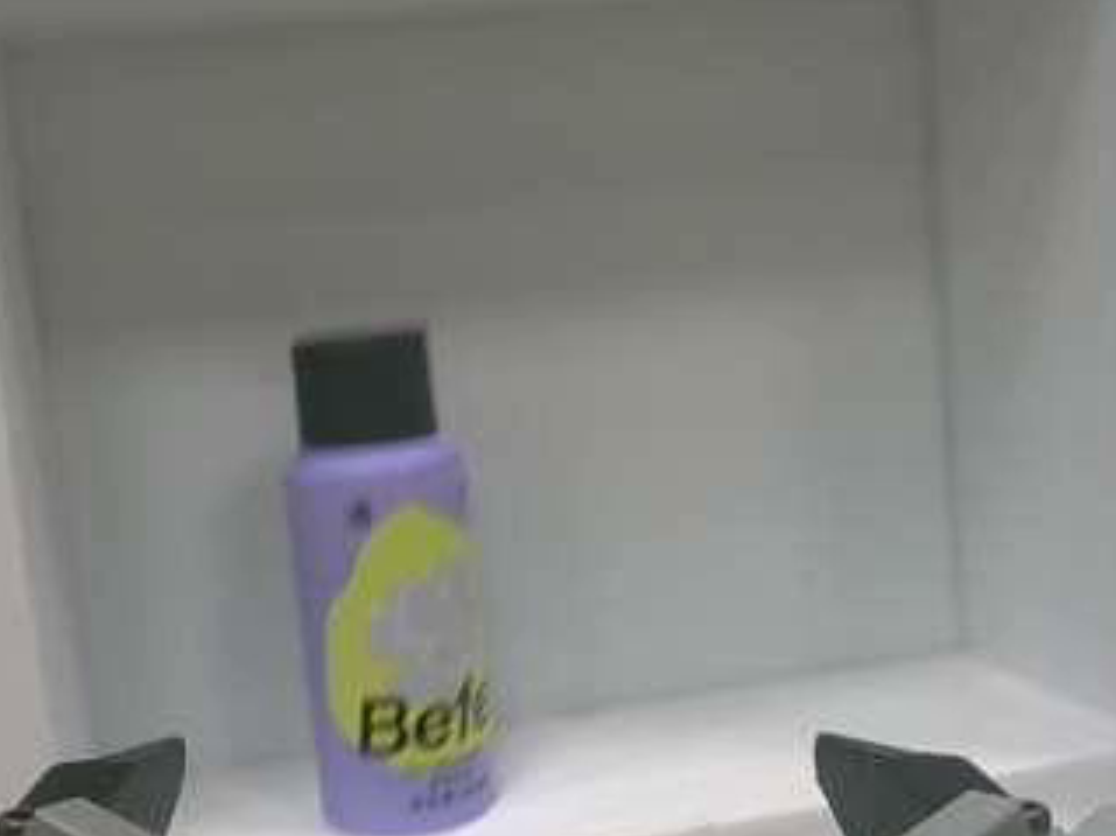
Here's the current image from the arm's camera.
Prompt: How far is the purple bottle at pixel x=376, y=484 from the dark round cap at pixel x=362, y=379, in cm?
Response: approx 2.5 cm

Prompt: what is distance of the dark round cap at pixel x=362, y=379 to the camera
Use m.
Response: 0.331 m or so.

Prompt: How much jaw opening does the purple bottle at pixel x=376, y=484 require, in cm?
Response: I'd estimate 4.5 cm.

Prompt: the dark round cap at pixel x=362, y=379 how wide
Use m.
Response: Probably around 0.031 m.

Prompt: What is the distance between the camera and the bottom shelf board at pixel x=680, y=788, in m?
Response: Somewhere near 0.352 m.

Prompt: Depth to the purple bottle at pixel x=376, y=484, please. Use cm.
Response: Maybe 33.0 cm.

